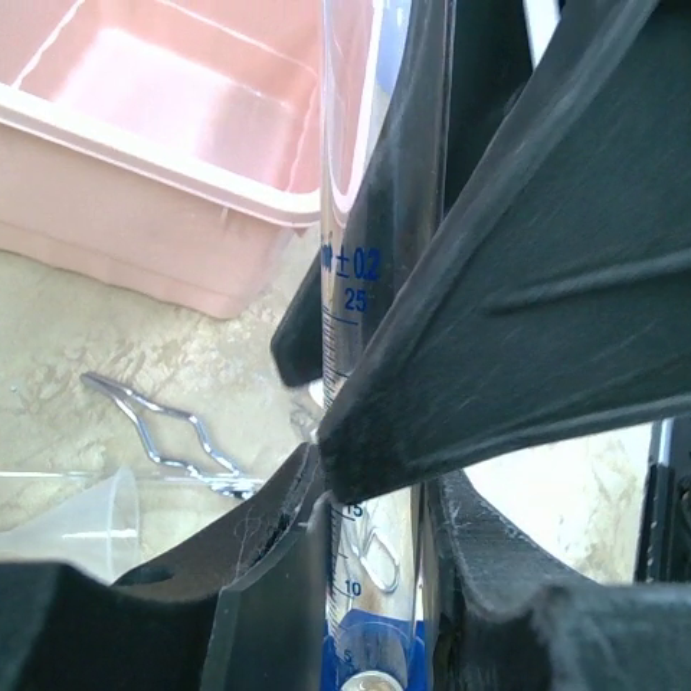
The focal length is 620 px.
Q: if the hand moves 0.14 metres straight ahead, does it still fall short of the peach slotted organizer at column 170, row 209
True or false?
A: True.
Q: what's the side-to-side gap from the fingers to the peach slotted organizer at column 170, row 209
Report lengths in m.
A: Left by 0.111 metres.
